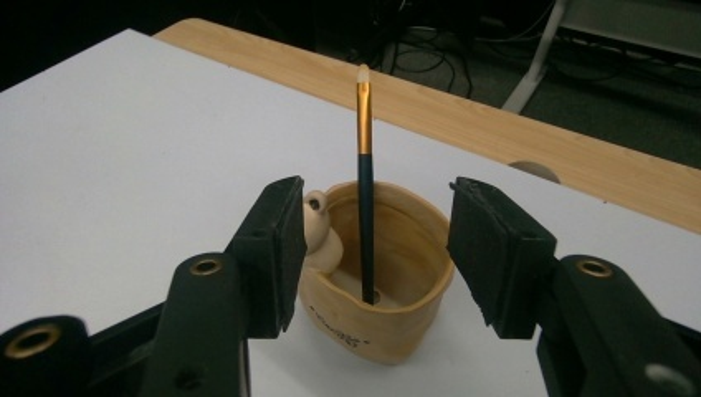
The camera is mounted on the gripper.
Prompt: Relative to the camera, is the point at 478,62 nearer than the cup at 397,318? True or false?
Response: False

Prompt: Tell me the distance between the point at 228,205 and the point at 420,63. No need to be exact.
Response: Around 160 cm

Prompt: How far does the camera sit from the point at 228,205? No need to be exact.
Response: Around 29 cm

Prompt: Am I right that the point at 591,47 is closer to the camera than the point at 336,321, or not? True or false?
Response: False

Prompt: How far back is the point at 640,80 relative to the point at 562,191, as seen by the camera? No need to be exact.
Response: Around 129 cm

Prompt: So how far away from us is the brush at 366,191 in this picture? No need to be exact.
Response: Around 16 cm

Prompt: Can you tell how far the point at 420,63 is from the camera? No need to be exact.
Response: Around 169 cm

